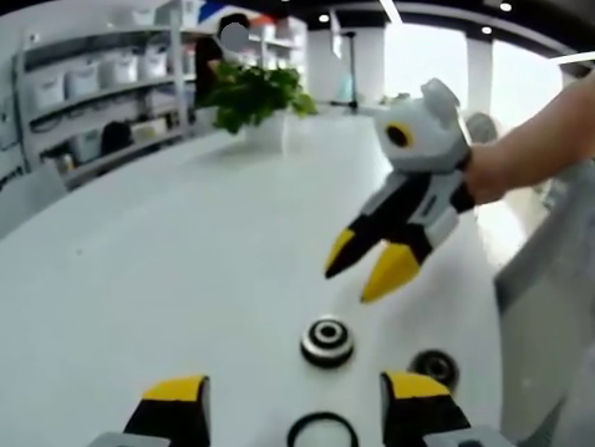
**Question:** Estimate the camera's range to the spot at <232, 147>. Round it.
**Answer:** 92 cm

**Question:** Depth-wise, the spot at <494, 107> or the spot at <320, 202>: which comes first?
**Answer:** the spot at <320, 202>

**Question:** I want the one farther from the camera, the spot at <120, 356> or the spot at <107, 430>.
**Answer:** the spot at <120, 356>

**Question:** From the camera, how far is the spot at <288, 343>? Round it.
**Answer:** 20 cm

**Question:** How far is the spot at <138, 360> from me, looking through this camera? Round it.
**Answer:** 18 cm

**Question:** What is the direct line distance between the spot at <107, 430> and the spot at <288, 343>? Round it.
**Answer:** 17 cm

